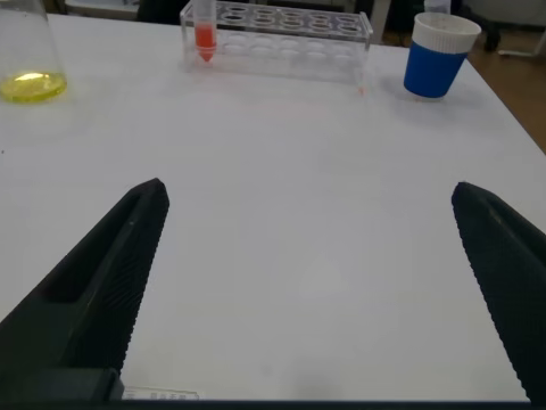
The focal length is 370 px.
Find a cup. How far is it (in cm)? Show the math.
Position in the image: (446, 33)
Edges: (410, 51), (463, 60)
Span in pixels = √((463 - 410)² + (60 - 51)²) = 54 px
Real span ≈ 6.3 cm
Depth = focal length · real span / span in pixels = 370 · 6.3 / 54 = 43.2 cm
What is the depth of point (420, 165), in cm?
38.3
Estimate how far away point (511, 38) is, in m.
3.036
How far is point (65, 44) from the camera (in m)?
0.531
